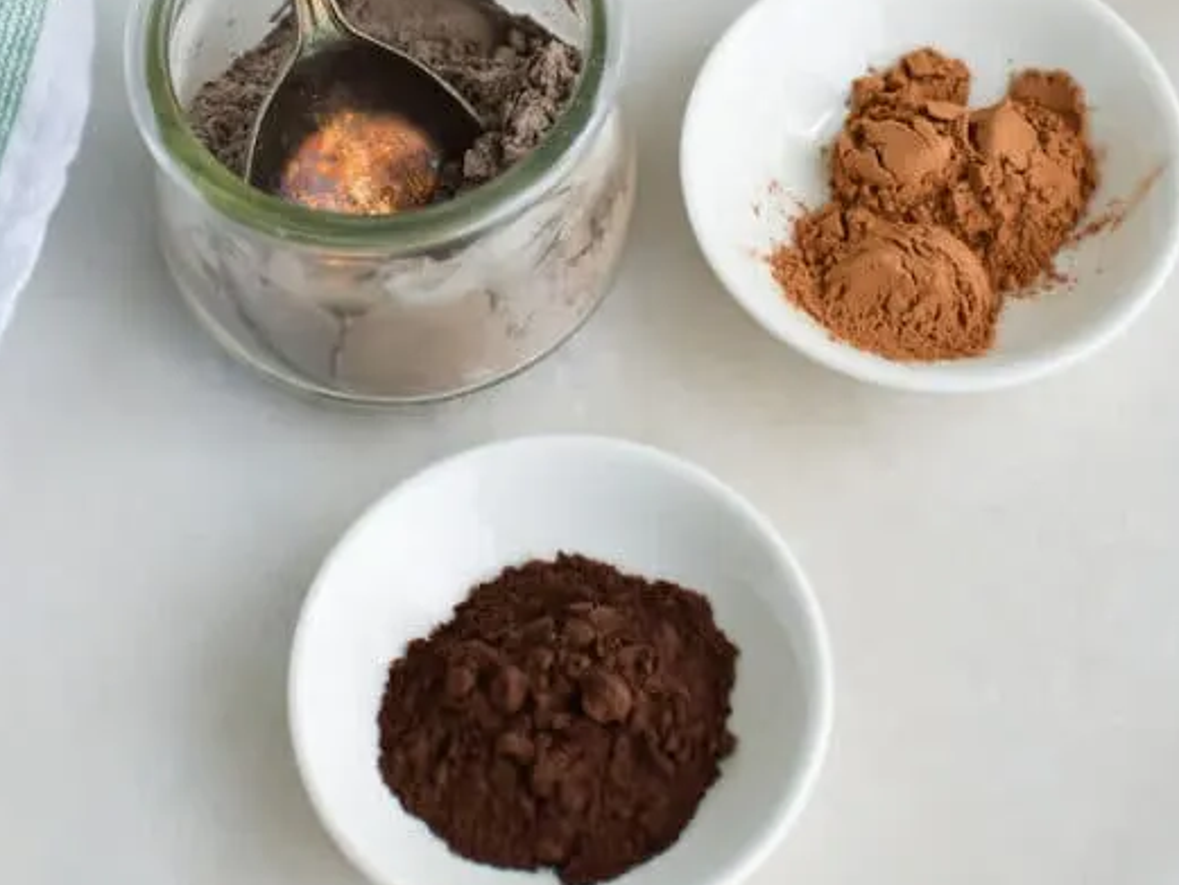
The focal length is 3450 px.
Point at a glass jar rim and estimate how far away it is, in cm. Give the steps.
Location: (369, 227)
Edge pixels: (134, 102), (616, 1)
Size in the image = √((616 - 134)² + (102 - 1)²) = 492 px
Physical size ≈ 7.1 cm
Distance = focal length × physical size / size in the image = 3450 × 7.1 / 492 = 49.8 cm
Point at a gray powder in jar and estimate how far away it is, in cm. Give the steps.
Location: (440, 41)
Edge pixels: (209, 80), (580, 57)
Size in the image = √((580 - 209)² + (80 - 57)²) = 372 px
Physical size ≈ 5.6 cm
Distance = focal length × physical size / size in the image = 3450 × 5.6 / 372 = 51.9 cm
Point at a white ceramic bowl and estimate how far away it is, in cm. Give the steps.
Location: (544, 523)
Edge pixels: (295, 673), (827, 668)
Size in the image = √((827 - 295)² + (673 - 668)²) = 532 px
Physical size ≈ 7.6 cm
Distance = focal length × physical size / size in the image = 3450 × 7.6 / 532 = 49.3 cm
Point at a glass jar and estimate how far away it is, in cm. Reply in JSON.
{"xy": [419, 259], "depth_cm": 49.5}
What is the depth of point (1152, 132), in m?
0.530
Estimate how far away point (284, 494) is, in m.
0.520
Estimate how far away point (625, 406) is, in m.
0.525
